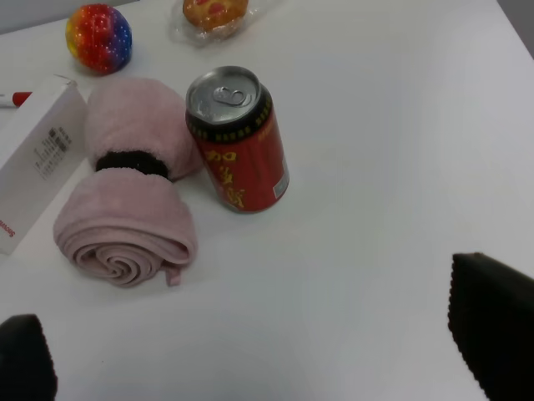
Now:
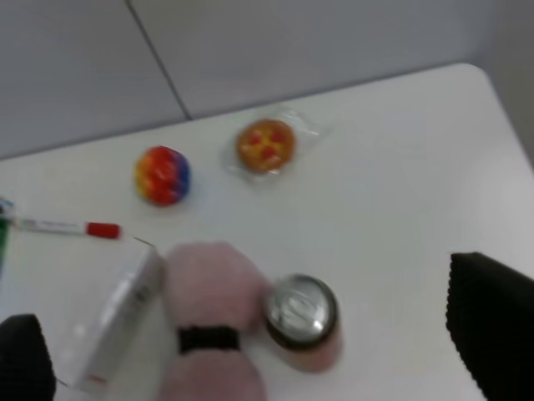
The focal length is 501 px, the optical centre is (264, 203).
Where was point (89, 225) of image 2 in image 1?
[16, 94]
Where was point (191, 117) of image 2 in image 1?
out of view
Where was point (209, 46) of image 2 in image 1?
out of view
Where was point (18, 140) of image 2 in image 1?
out of view
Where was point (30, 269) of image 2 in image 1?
out of view
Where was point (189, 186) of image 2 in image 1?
[130, 55]
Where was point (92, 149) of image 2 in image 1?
[28, 28]
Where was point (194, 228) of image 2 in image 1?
hidden
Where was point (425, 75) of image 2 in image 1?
out of view
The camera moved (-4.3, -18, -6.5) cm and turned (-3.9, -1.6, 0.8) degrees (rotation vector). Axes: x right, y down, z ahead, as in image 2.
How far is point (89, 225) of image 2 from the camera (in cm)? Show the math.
Match in image 1: (16, 94)
Lens distortion: small
Without the rotation = (16, 94) rotated by (3.9, 1.6, -0.8) degrees = (27, 63)
Shift in y = 63 − 225 = -162 px
Pixels from centre = 63 − 203 = -140 px
Depth = (focal length × move down − pixels from centre × move ahead) ÷ shift = (501 × (-18) − (-140) × (-6.5)) ÷ (-162) = (-9018 − 910) ÷ (-162) = -9928 ÷ (-162) = 61.3 cm
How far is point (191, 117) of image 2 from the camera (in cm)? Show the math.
Match in image 1: out of view, so can't triangulate
Depth by eye ≈ 67.3 cm
